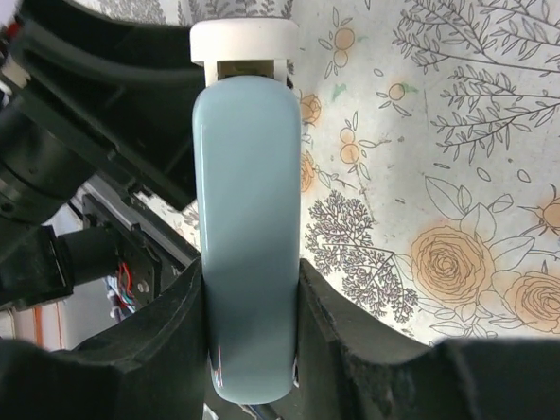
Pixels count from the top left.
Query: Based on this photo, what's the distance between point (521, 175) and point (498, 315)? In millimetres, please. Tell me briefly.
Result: roughly 65 millimetres
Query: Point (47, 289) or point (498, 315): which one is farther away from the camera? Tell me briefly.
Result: The more distant is point (47, 289).
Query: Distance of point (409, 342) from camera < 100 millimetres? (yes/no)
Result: yes
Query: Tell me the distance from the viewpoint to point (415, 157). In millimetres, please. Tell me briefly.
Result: Maybe 206 millimetres.
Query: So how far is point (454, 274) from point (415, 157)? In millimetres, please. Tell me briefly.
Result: About 60 millimetres apart.
